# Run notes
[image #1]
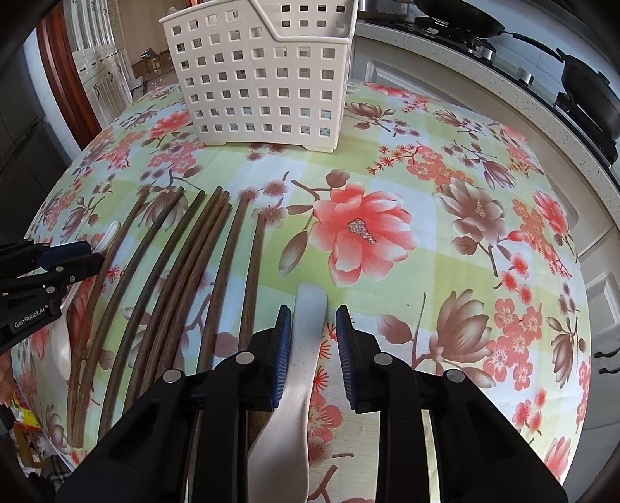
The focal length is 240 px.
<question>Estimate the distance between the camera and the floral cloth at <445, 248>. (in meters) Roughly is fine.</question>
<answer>0.16 m</answer>
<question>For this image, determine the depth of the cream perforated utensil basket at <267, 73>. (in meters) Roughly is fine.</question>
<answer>0.14 m</answer>
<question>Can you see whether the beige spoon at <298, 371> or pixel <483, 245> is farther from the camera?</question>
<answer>Pixel <483, 245></answer>
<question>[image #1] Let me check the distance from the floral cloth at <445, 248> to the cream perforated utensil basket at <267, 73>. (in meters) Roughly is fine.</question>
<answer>0.19 m</answer>
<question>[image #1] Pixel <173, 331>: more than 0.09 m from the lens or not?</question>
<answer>Yes</answer>
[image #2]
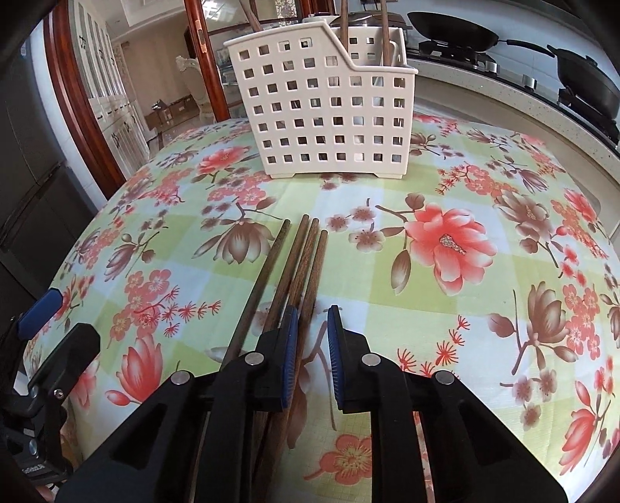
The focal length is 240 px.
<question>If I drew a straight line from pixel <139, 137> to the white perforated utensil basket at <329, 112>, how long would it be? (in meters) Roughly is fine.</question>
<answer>3.36 m</answer>
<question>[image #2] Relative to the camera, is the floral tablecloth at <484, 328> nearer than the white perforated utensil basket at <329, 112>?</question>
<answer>Yes</answer>
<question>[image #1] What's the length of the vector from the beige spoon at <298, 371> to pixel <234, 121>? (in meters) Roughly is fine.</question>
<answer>0.20 m</answer>
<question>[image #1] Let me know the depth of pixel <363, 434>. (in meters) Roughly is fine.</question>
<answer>0.10 m</answer>
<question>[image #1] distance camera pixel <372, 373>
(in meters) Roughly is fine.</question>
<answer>0.07 m</answer>
